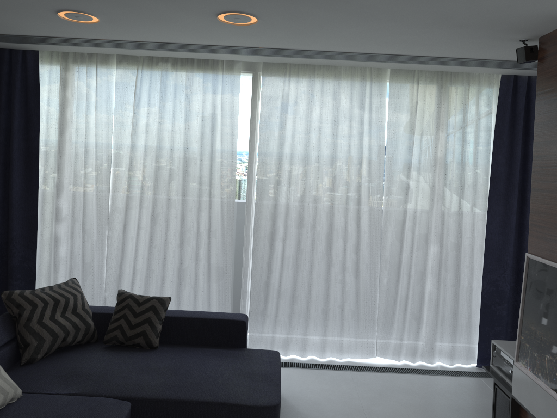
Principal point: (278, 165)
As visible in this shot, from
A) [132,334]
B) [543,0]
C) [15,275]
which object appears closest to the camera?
[543,0]

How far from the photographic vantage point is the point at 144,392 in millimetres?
2796

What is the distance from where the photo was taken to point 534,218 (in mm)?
2945

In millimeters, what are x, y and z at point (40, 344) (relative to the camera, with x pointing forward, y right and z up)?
(3110, -1540, -1156)

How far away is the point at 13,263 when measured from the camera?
4.15m

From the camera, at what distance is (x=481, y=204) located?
4.22 metres

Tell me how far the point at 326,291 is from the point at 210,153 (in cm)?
157

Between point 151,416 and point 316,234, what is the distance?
197 centimetres

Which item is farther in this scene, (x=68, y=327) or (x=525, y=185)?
(x=525, y=185)

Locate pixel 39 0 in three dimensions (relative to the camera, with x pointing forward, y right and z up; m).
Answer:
(2.79, -1.39, 0.96)

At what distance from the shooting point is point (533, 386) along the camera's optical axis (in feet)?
9.08

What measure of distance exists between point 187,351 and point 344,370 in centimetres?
137

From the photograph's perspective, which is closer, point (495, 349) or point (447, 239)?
point (495, 349)

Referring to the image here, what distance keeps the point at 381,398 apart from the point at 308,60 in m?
2.67

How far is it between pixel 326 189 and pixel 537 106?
1807 millimetres

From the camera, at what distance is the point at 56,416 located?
97.3 inches

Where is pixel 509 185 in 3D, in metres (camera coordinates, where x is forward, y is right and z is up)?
(4.17, 2.01, -0.17)

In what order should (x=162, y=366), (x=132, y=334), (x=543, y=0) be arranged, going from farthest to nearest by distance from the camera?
(x=132, y=334) → (x=162, y=366) → (x=543, y=0)

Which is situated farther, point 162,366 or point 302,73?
point 302,73

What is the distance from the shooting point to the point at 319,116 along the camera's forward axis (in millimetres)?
4186

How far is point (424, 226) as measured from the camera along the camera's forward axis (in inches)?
165

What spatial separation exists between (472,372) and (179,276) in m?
2.63

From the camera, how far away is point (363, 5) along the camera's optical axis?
259cm
